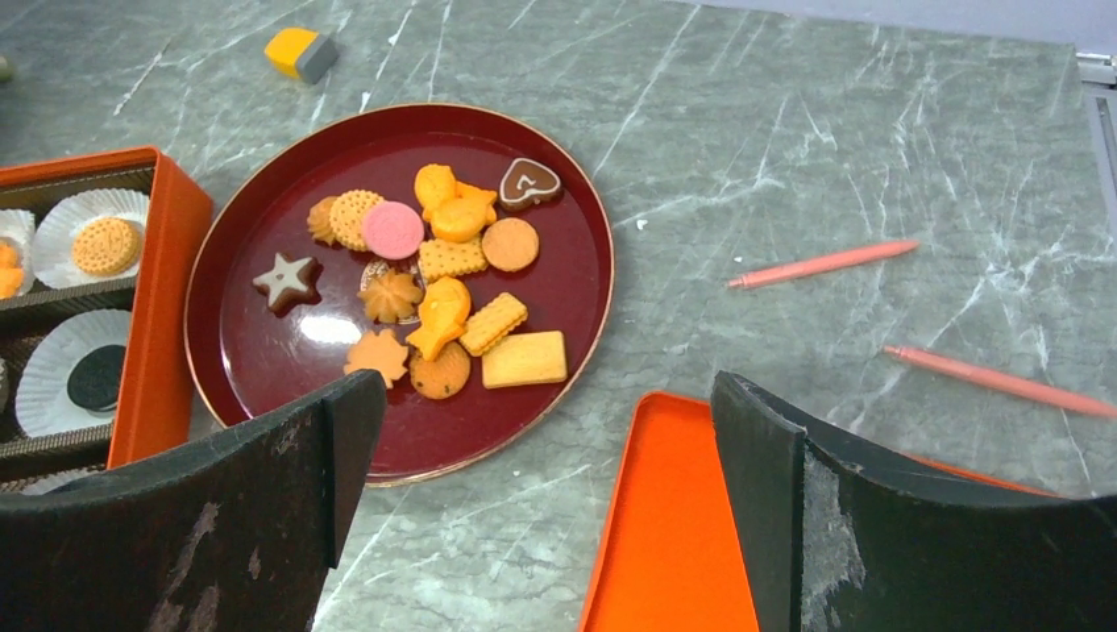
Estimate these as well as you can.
How much is the distance from the dark red plate at pixel [265, 358] to the pink round at pixel [393, 229]? (Unit: inches)
5.0 inches
What gripper opening do I need for the pink round at pixel [393, 229]? (Unit: inches)
1.7 inches
